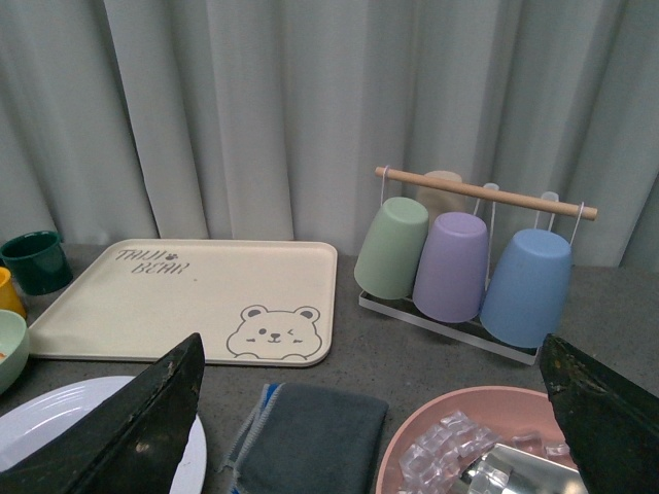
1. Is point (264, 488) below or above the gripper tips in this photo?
In the photo, point (264, 488) is below the gripper tips.
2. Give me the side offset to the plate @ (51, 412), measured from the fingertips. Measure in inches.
Something like 11.3 in to the left.
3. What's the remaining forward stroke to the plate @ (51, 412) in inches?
7.6 in in the pointing direction.
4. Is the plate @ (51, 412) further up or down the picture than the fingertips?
In the picture, the plate @ (51, 412) appears further down.
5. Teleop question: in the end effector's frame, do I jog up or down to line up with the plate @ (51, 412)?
Move down.
